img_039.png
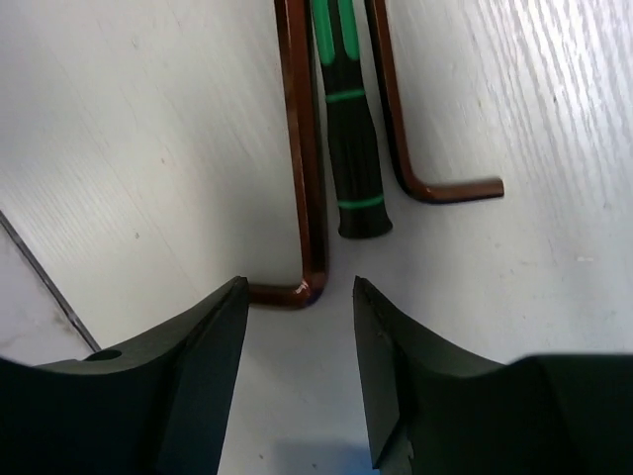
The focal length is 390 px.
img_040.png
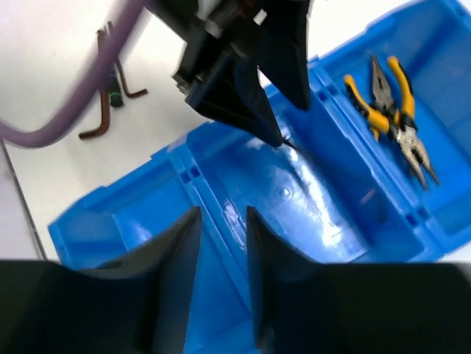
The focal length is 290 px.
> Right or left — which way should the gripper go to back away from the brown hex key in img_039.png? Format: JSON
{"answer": "left"}
